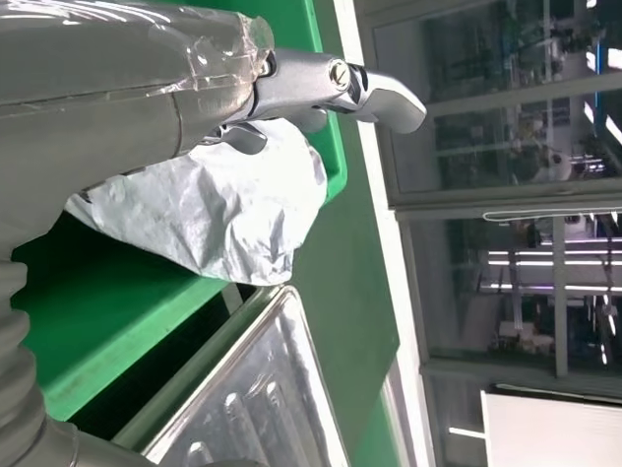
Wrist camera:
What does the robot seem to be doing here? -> It seems to be picking up or placing a crumpled package at a green bin.
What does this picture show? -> A grey robotic hand is at a crumpled silvery-white package over a green bin, with a shiny metallic surface below and large windows in the background.
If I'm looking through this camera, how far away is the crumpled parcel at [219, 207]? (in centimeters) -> Roughly 20.9 centimeters
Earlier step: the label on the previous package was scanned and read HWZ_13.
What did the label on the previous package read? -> HWZ_13
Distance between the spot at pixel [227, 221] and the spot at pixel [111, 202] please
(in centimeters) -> Roughly 5.5 centimeters
